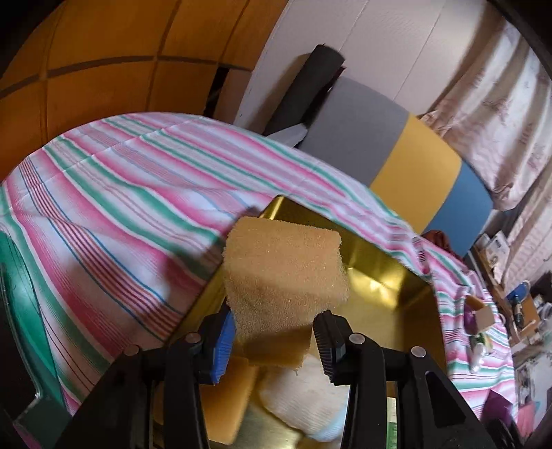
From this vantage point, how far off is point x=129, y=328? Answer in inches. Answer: 5.1 in
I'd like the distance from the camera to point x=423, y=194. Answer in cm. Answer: 81.9 cm
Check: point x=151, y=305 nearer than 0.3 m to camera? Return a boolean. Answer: true
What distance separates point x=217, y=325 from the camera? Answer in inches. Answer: 3.3 in
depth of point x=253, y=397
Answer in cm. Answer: 13.2 cm
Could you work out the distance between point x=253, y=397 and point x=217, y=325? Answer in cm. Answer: 9.9 cm
